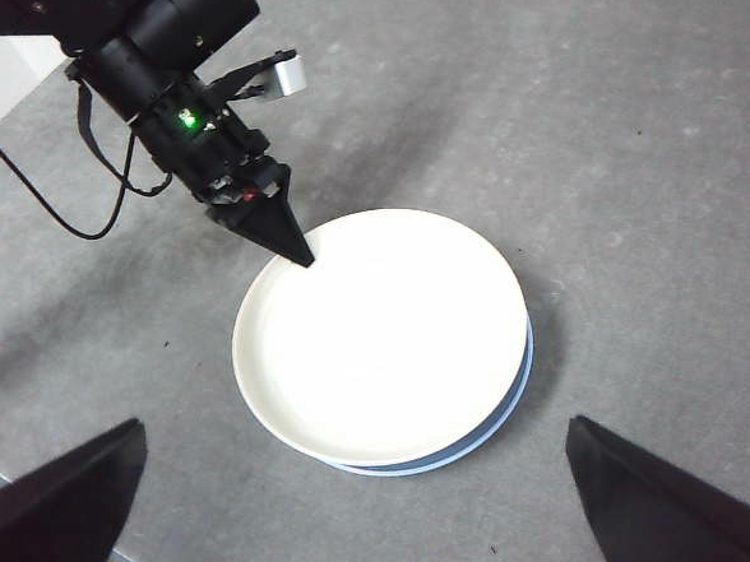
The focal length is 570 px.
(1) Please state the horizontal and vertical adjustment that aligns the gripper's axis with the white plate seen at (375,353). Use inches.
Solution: 0.6 inches right; 4.7 inches down
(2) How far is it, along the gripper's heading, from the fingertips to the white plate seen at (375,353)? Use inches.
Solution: 10.8 inches
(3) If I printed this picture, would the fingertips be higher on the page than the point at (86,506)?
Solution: yes
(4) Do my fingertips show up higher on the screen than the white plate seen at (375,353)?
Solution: no
